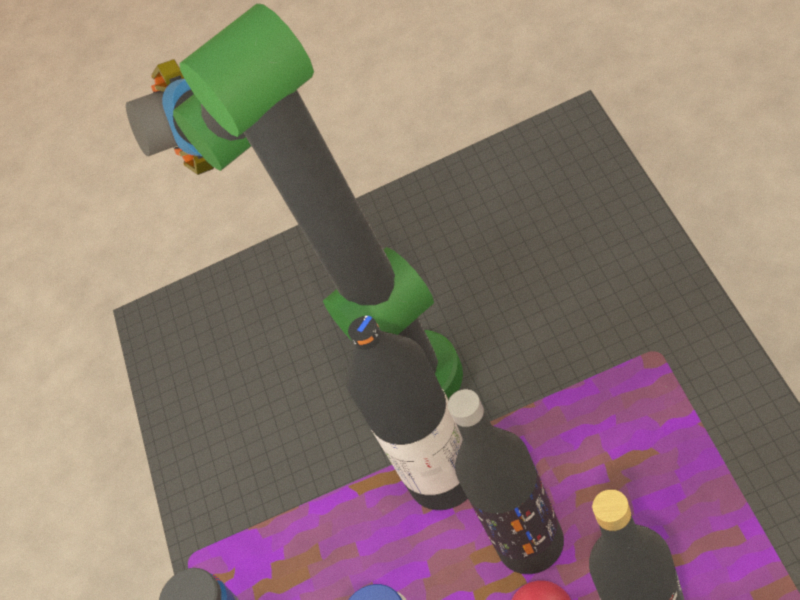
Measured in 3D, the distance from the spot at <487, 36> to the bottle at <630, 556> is 2.23 metres.
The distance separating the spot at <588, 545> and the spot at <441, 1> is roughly 2.17 metres.
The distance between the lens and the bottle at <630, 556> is 1.13 metres.
